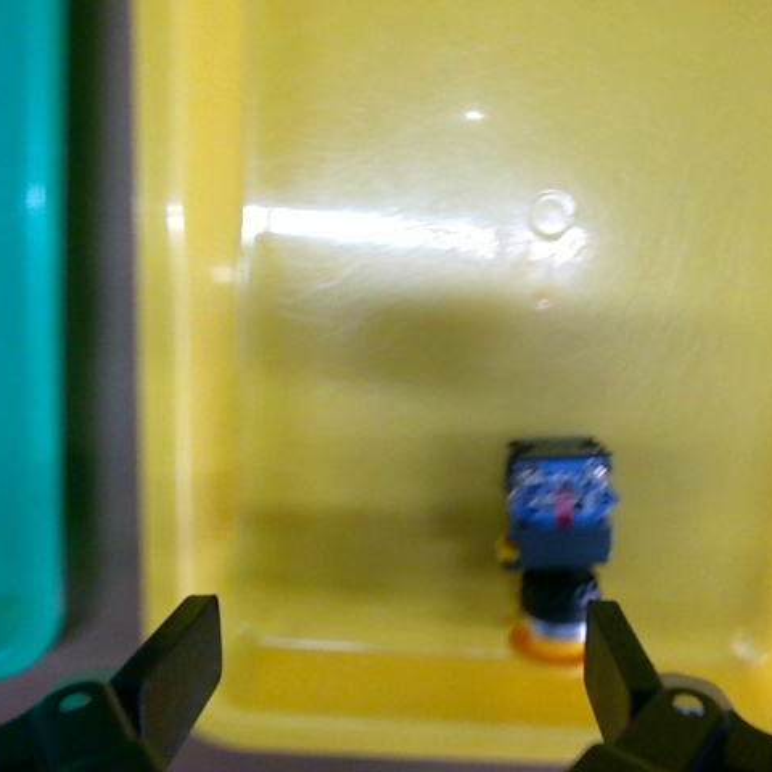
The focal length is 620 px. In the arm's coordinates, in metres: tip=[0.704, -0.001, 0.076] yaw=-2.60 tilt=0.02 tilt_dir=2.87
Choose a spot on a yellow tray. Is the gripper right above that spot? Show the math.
Yellow tray: at (443, 229)
Where the gripper would land: (416, 519)
Gap right in the picture ≈ 0.011 m
Gap up in the picture ≈ 0.108 m
Picture right, in the arm's axes = (cos(yaw), sin(yaw)) = (cos(-2.60), sin(-2.60)) = (-0.857, -0.516)
Picture up, in the arm's axes = (-sin(yaw), cos(yaw)) = (0.516, -0.857)
Move = gap right · picture right + gap up · picture up = 0.011 · (-0.857, -0.516) + 0.108 · (0.516, -0.857) = (0.046, -0.098) m
New position = tip + move = (0.704, -0.001) + (0.046, -0.098) = (0.750, -0.099) m
Distance to move = √(0.046² + (-0.098)²) = 0.108 m
Lined up (within 0.02 m)? 0.108 ≥ 0.02, so no
